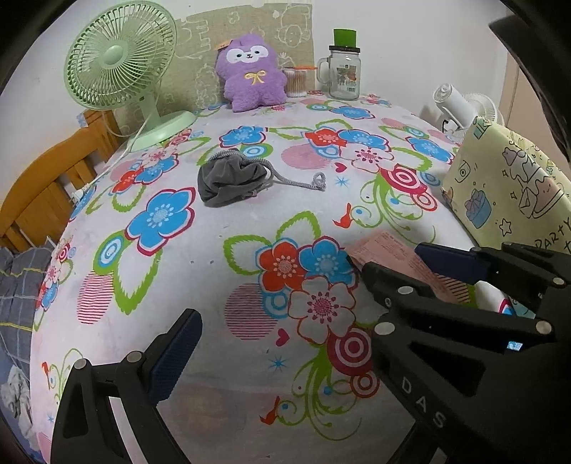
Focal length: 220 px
depth of the grey drawstring pouch near <228, 182>
Give it in centimeters.
17.4 centimetres.
Do you think the packet near <385, 246> or the purple plush toy near <252, 76> is closer to the camera?
The packet.
How far into the scene is the cotton-swab tub near <295, 81>, counting from the camera (centimeters)?
41.2 centimetres.
How far is it from the cotton-swab tub near <295, 81> over to the grey drawstring pouch near <228, 182> (centimeters)?
42.3 centimetres.
Please report the distance between the lens and the point at <352, 316>. Give it in centimeters.
12.5 centimetres.
Depth to the point at <342, 341>, please. Give it in centimeters.
11.6 centimetres.
Distance of the point at <343, 311> from the lens (centimeters)?
12.7 centimetres.
